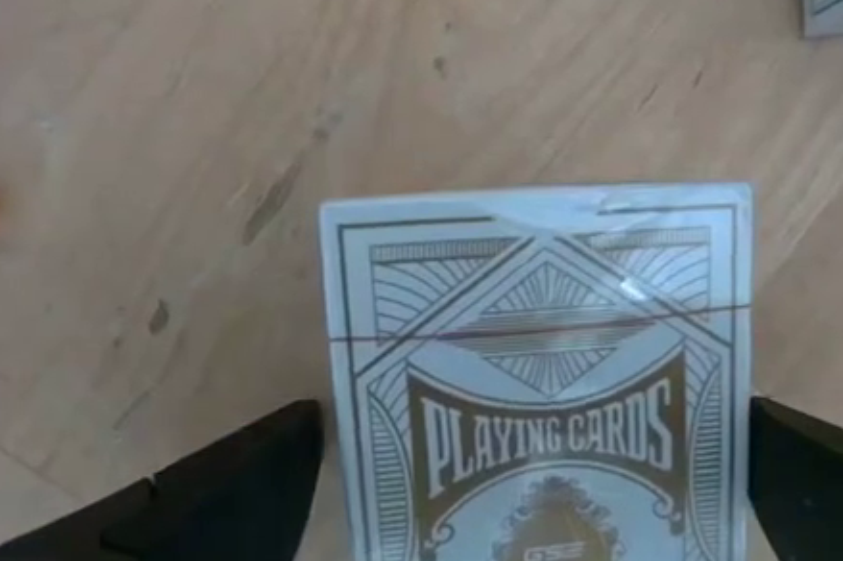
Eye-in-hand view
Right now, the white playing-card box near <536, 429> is 16 millimetres from the gripper tips.
